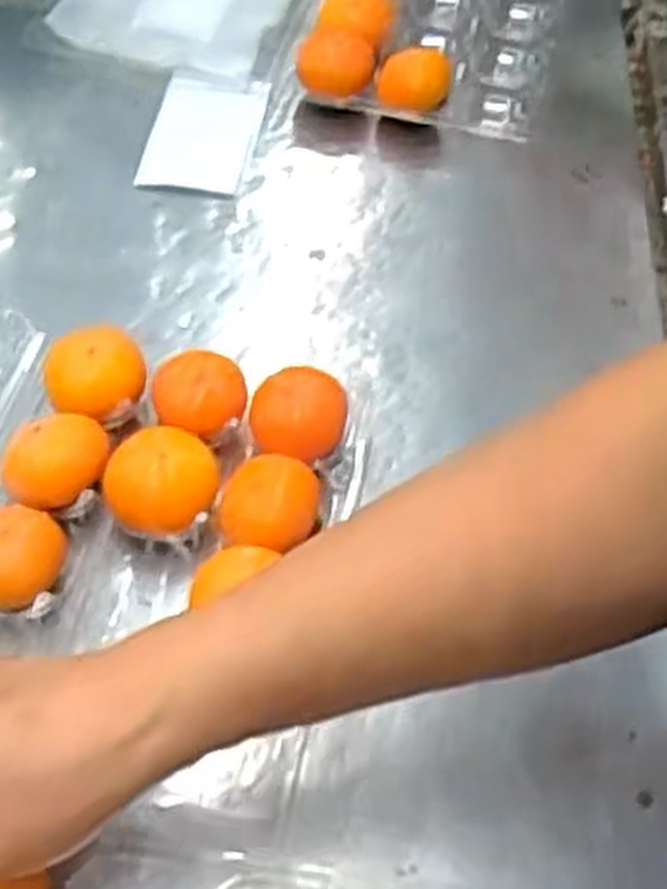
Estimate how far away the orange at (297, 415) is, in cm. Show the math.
Edges: (247, 415), (348, 415)
Real size ≈ 5.0 cm
Size in the image = 348 - 247 = 101 px
Focal length ≈ 1080 px
Depth = focal length · real size / size in the image = 1080 · 5.0 / 101 = 53.5 cm
